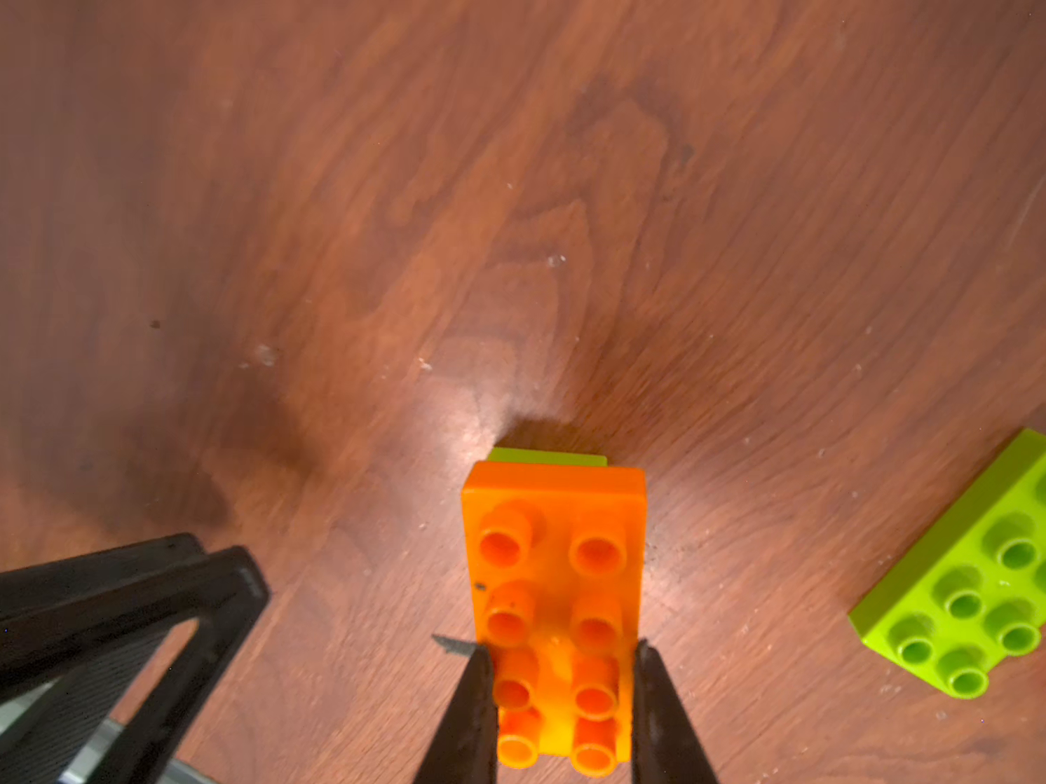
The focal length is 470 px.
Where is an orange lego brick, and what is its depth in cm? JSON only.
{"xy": [557, 520], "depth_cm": 8.5}
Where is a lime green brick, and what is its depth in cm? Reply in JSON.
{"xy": [1009, 558], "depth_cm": 11.3}
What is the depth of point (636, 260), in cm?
11.2
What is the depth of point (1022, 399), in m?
0.114
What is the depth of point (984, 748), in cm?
14.5
